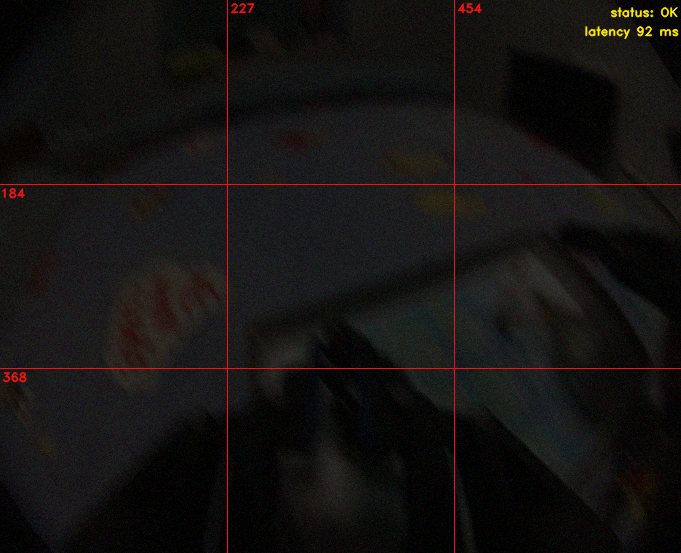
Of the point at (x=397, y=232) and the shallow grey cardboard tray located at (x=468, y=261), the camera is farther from the point at (x=397, y=232).
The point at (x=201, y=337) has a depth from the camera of 19.7 cm.
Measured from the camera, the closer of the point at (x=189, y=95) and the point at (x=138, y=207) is the point at (x=138, y=207).
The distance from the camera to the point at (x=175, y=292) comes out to 23.0 cm.
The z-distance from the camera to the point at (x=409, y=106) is 76.5 cm.
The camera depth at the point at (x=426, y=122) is 60.7 cm.
